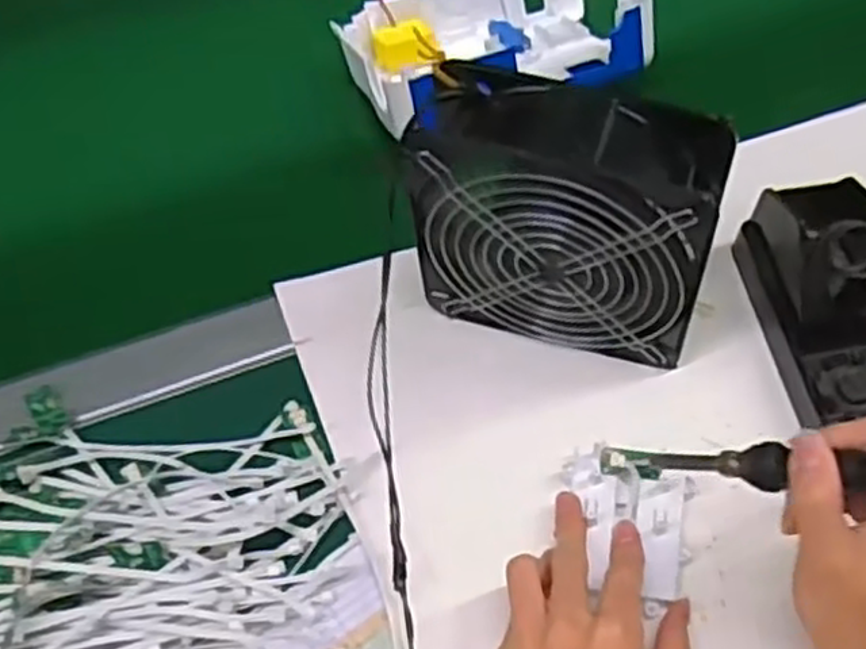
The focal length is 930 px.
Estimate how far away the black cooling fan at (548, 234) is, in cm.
49.1
